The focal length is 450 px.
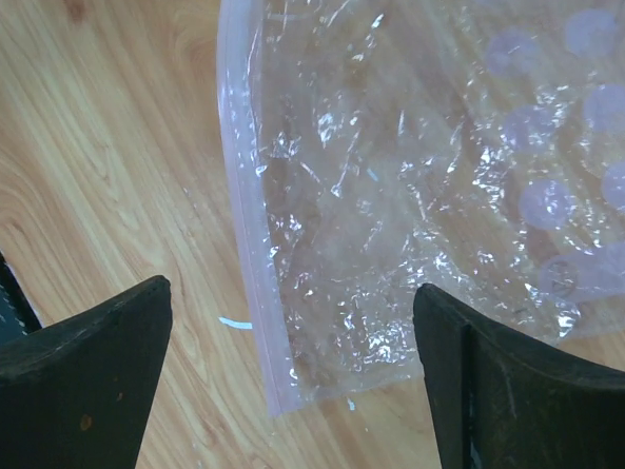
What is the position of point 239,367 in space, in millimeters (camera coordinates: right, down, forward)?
(-41, 75, 253)

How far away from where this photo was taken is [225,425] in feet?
0.83

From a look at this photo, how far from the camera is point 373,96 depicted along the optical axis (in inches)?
9.57

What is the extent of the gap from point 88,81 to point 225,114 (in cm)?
11.2

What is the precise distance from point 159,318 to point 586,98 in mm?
231

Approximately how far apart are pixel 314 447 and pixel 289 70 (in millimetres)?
208

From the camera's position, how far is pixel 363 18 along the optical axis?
0.798 ft

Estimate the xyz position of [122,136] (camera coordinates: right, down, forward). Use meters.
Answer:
(-0.109, -0.056, 0.259)

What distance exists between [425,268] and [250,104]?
123 mm

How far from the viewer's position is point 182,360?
25.6 centimetres

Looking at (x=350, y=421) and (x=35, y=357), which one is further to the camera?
(x=350, y=421)

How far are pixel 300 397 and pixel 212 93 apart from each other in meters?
0.18

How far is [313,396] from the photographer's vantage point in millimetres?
249

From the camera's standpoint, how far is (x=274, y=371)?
0.822 feet

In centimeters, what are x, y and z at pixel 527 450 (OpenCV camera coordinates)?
(3.4, 3.4, 7.0)

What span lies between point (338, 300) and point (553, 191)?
0.13 meters

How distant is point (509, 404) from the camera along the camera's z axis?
0.08m

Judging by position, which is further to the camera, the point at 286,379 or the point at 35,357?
the point at 286,379

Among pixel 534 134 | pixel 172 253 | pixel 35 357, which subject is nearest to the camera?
pixel 35 357

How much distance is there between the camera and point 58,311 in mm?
264

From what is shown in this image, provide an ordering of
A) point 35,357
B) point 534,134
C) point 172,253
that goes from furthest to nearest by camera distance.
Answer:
point 172,253 > point 534,134 > point 35,357

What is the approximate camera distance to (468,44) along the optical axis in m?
0.24

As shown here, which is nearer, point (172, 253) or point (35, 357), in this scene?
point (35, 357)
